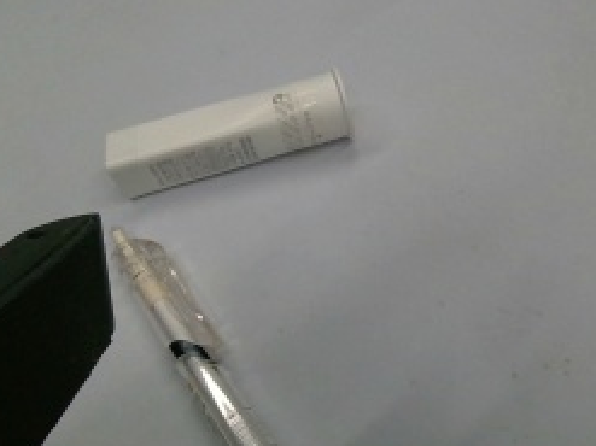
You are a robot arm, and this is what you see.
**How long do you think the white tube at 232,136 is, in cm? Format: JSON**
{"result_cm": 8.7}

